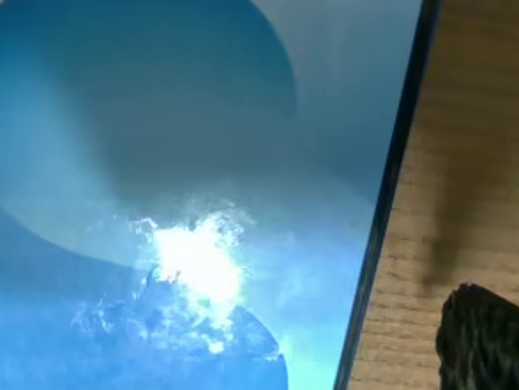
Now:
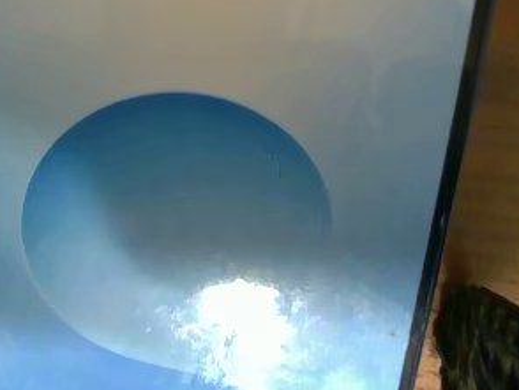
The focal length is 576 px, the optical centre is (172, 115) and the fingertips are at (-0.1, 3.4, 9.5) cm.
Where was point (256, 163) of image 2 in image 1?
[220, 38]
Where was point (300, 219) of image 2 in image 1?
[268, 105]
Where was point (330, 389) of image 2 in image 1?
[290, 284]
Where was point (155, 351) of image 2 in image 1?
[107, 246]
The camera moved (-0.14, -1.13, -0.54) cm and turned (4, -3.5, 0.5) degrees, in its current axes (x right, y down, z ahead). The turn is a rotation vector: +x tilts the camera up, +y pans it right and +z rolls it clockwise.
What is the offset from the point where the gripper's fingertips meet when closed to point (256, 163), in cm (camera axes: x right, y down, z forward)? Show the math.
Match in image 1: (220, 38)
Lens distortion: small
Without the rotation = (220, 38) rotated by (-4, 3.5, -0.5) degrees = (255, 78)
Disparity in y = 78 - 163 = -85 px
Pixels from centre = 78 - 115 = -37 px
Depth = (focal length * move down - pixels from centre * move ahead) / disparity = (576 * (-1.13) - (-37) * (-0.54)) / (-85) = (-650.88 - 19.98) / (-85) = -670.86 / (-85) = 7.9 cm
Right of the camera = (x - centre x) * depth / focal length = (256 - 172) * 7.9 / 576 = 1.2 cm
Down from the camera = (y - centre y) * depth / focal length = (163 - 115) * 7.9 / 576 = 0.7 cm
Offset = (right, down, depth) - fingertips = (1.2, 0.7, 7.9) - (-0.1, 3.4, 9.5) = (1.3, -2.7, -1.6) cm
Between the fingers? no
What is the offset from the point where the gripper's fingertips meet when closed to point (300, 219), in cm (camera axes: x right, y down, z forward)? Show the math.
Match in image 1: (268, 105)
Lens distortion: small
Without the rotation = (268, 105) rotated by (-4, 3.5, -0.5) degrees = (305, 144)
Disparity in y = 144 - 219 = -75 px
Pixels from centre = 144 - 115 = 29 px
Depth = (focal length * move down - pixels from centre * move ahead) / disparity = (576 * (-1.13) - 29 * (-0.54)) / (-75) = (-650.88 - (-15.66)) / (-75) = -635.22 / (-75) = 8.5 cm
Right of the camera = (x - centre x) * depth / focal length = (300 - 172) * 8.5 / 576 = 1.9 cm
Down from the camera = (y - centre y) * depth / focal length = (219 - 115) * 8.5 / 576 = 1.5 cm
Offset = (right, down, depth) - fingertips = (1.9, 1.5, 8.5) - (-0.1, 3.4, 9.5) = (2.0, -1.9, -1.0) cm
Between the fingers? no
